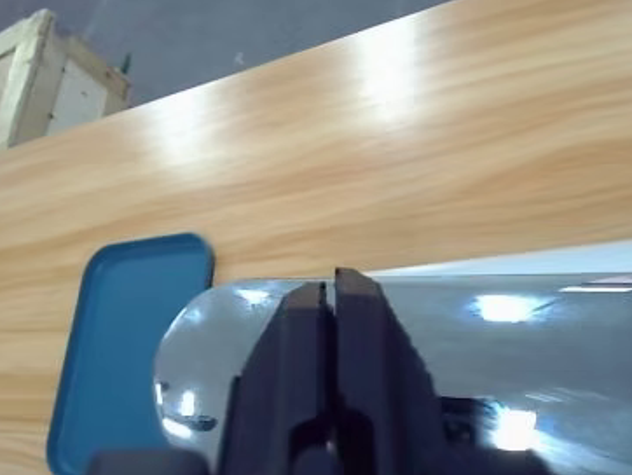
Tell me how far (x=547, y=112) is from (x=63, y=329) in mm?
505

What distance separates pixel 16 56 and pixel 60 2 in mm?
1622

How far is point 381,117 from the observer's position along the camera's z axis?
462mm

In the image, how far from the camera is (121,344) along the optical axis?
50.4 cm

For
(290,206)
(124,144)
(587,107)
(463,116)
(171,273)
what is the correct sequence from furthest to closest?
1. (124,144)
2. (171,273)
3. (290,206)
4. (463,116)
5. (587,107)

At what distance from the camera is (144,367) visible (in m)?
0.477

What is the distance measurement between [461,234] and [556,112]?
10.7 cm

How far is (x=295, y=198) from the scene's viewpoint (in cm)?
47.1

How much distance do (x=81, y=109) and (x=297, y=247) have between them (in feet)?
3.671

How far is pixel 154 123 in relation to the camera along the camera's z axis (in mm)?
615

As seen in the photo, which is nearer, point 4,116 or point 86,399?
point 86,399

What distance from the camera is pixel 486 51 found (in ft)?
1.438

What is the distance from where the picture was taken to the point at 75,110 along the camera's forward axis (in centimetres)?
134.7

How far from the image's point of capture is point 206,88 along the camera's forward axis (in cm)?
59.3

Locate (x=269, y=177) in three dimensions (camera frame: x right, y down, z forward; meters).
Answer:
(-0.043, -0.054, 0.498)

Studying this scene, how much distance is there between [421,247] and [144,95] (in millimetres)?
1867

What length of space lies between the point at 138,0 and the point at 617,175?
2.383 metres

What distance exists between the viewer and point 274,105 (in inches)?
20.91

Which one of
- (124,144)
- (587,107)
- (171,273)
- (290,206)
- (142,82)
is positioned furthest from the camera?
(142,82)

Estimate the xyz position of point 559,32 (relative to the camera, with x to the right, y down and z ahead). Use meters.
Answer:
(0.180, -0.149, 0.414)

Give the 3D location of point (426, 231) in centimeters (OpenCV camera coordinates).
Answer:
(8.3, -0.4, 39.7)

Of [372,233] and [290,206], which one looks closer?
[372,233]
